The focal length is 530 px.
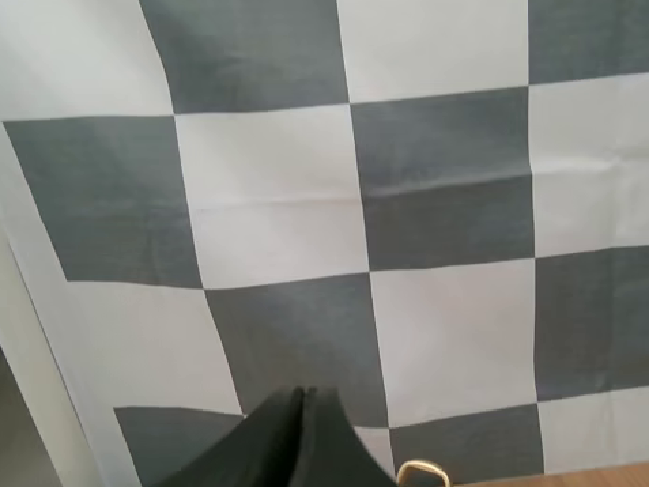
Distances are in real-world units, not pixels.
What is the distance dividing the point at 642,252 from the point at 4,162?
0.596 meters

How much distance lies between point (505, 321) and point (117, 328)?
0.391m

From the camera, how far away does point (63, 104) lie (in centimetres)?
48.0

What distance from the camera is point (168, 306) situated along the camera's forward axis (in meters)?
0.527

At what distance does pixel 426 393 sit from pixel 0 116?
46.6 centimetres

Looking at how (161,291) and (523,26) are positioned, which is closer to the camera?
(523,26)

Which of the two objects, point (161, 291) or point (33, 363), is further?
point (33, 363)

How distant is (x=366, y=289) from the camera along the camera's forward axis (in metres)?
0.507

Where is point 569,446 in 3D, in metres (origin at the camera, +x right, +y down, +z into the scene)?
(0.256, 0.213, 0.523)

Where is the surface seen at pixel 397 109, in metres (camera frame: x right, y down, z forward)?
(0.065, -0.117, 0.467)

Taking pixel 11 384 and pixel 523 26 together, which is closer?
pixel 523 26

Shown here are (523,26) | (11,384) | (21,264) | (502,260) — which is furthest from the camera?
(11,384)

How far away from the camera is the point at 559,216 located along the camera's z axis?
0.480 m

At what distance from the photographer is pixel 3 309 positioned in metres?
0.540

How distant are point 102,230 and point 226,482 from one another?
1.583 ft

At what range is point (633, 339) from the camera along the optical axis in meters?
0.503

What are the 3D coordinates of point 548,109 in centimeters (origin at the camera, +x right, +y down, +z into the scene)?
(19.8, -11.8, 45.9)

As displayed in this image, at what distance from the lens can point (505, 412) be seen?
0.523m

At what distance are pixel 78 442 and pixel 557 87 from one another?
63.4 centimetres

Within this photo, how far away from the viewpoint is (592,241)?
48.3 cm

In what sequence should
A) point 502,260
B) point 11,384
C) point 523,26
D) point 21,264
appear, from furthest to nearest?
point 11,384, point 21,264, point 502,260, point 523,26

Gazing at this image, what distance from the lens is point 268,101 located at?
1.535ft

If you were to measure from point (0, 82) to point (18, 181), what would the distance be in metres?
0.086
